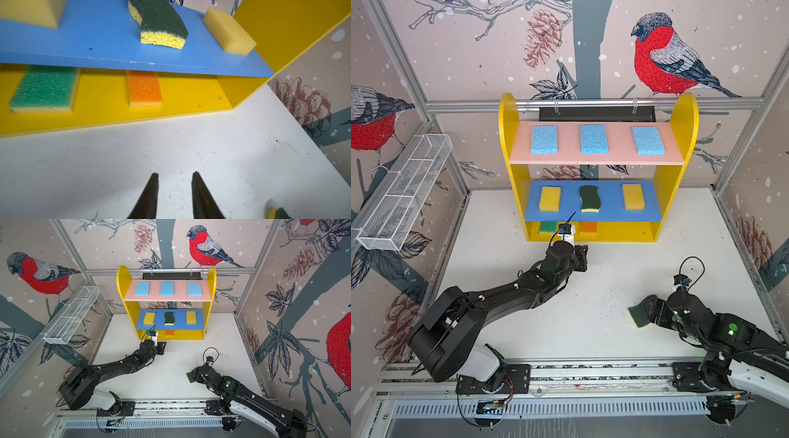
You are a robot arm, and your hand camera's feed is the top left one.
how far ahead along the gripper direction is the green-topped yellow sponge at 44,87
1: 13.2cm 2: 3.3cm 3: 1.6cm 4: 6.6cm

1: 13.2cm

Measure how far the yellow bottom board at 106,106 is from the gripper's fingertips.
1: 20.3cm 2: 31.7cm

1: 20.3cm

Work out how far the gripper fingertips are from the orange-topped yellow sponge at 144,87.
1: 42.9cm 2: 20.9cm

2: 20.9cm

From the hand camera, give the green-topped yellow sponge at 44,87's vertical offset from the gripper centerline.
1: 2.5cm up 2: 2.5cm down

1: 2.5cm up

